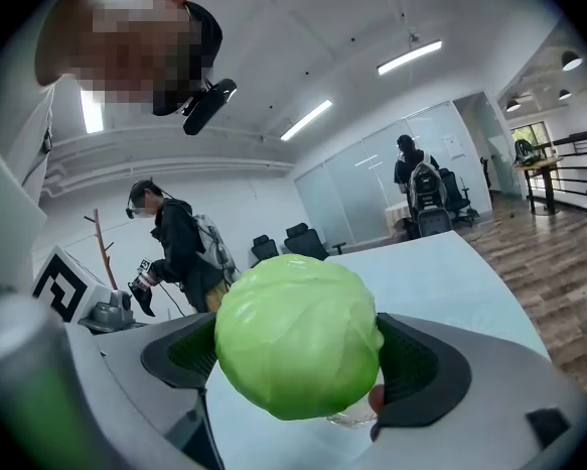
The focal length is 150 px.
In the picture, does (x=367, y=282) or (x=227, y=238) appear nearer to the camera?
(x=367, y=282)

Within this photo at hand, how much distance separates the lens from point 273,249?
2954 millimetres

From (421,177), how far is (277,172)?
11.586ft

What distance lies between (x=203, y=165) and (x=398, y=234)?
3.603 meters

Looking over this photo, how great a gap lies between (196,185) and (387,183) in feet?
12.614

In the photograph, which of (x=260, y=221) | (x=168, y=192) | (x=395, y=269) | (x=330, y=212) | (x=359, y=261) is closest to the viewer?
(x=395, y=269)

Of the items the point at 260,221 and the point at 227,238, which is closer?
the point at 227,238

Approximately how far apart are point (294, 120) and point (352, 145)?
152.3 centimetres

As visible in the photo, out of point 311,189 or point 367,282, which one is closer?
point 367,282

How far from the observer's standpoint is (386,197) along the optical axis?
295.2cm

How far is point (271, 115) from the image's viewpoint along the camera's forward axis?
292.5cm

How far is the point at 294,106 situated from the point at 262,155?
1380 mm

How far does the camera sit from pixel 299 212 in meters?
4.099

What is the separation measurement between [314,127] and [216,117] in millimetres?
2325

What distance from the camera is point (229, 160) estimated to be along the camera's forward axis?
2493mm

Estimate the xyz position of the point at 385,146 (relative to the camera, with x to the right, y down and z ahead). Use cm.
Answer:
(194.0, -191.1, 267.5)

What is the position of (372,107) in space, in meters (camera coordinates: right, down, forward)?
(1.694, -2.844, 2.536)

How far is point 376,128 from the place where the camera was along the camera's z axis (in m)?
2.662

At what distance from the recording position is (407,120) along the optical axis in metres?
2.229

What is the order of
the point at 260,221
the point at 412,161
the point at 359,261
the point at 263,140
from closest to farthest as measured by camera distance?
the point at 359,261 → the point at 412,161 → the point at 263,140 → the point at 260,221

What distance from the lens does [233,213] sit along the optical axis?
287.2 centimetres

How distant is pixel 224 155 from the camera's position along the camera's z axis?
9.296 feet

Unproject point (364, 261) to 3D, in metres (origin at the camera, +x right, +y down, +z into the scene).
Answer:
(0.366, 0.137, 0.722)
